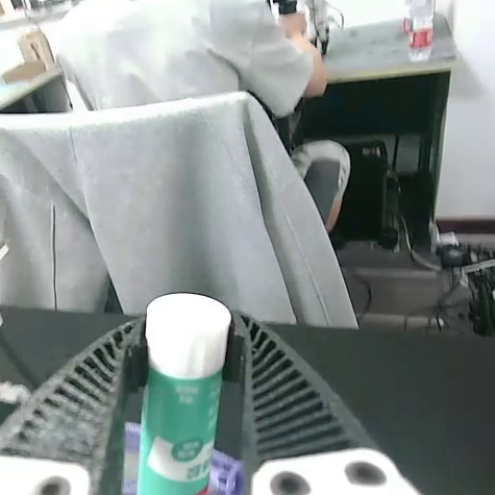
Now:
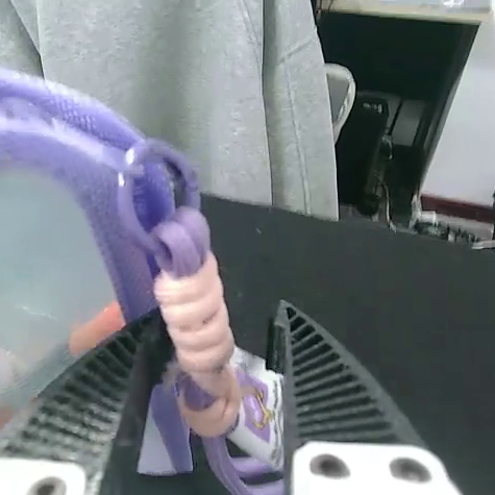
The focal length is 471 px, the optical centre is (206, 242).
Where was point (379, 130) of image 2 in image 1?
[382, 172]
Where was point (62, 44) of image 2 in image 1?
[107, 218]
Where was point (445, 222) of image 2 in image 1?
[465, 241]
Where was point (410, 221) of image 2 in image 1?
[430, 247]
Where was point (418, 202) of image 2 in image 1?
[434, 227]
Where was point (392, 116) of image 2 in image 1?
[391, 153]
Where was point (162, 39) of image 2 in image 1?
[181, 200]
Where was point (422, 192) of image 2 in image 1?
[436, 216]
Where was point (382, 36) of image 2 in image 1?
[365, 91]
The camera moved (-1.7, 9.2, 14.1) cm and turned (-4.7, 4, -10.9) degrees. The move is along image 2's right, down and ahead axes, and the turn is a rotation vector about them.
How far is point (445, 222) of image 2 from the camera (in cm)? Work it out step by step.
Same point in image 1: (465, 241)
Lens distortion: small
Corrected for the turn = (465, 241) rotated by (4.7, -4, 10.9) degrees = (423, 248)
Disparity in y = 248 - 222 = 26 px
Pixels from centre = 248 - 242 = 6 px
Depth = (focal length · move down - pixels from centre · move ahead) / disparity = (471 · 9.2 - 6 · 14.1) / 26 = (4333.2 - 84.6) / 26 = 4248.6 / 26 = 163.4 cm
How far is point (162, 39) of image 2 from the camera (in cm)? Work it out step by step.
Same point in image 1: (181, 200)
Lens distortion: small
Corrected for the turn = (181, 200) rotated by (4.7, -4, 10.9) degrees = (160, 153)
Disparity in y = 153 - 39 = 114 px
Pixels from centre = 153 - 242 = -89 px
Depth = (focal length · move down - pixels from centre · move ahead) / disparity = (471 · 9.2 - (-89) · 14.1) / 114 = (4333.2 - (-1254.9)) / 114 = 5588.1 / 114 = 49.0 cm
